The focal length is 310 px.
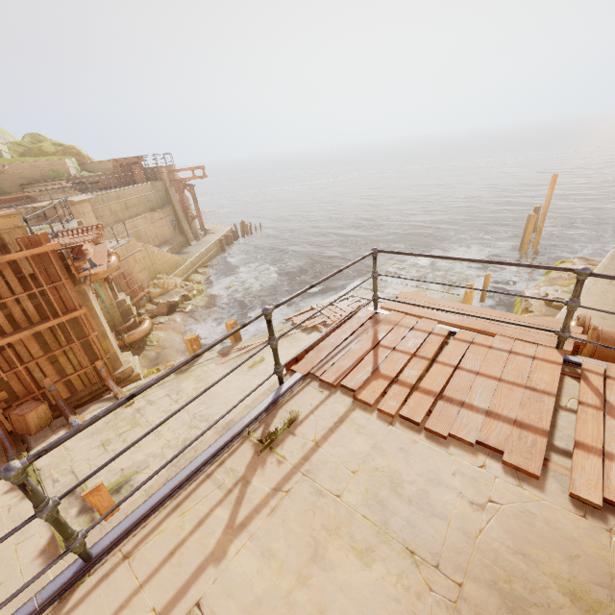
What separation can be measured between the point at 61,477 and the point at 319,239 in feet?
102

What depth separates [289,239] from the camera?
3647cm

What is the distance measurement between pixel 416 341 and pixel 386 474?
5.97 feet

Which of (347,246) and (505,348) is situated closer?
(505,348)

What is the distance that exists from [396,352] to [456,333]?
862 mm

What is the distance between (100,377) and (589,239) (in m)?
34.7

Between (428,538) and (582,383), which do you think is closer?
(428,538)

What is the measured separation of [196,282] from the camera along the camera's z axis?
78.7ft

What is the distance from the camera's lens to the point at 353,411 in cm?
303

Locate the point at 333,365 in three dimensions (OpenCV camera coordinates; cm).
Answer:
(31, 68, 361)

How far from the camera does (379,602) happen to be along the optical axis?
177 cm

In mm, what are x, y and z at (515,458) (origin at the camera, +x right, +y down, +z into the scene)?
(1599, 1163, 2363)

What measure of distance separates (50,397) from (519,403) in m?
11.2

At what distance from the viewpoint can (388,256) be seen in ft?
90.5

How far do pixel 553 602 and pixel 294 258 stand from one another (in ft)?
96.3

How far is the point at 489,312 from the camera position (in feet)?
13.8

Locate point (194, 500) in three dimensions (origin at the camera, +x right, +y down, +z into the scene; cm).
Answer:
(-89, 152, 242)

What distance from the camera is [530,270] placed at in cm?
2164

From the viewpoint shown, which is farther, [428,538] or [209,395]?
[209,395]

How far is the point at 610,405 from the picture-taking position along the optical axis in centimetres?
269

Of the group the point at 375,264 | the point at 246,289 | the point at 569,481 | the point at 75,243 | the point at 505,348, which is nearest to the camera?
the point at 569,481

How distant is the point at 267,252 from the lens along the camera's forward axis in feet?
108

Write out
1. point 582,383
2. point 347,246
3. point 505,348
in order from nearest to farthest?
point 582,383, point 505,348, point 347,246
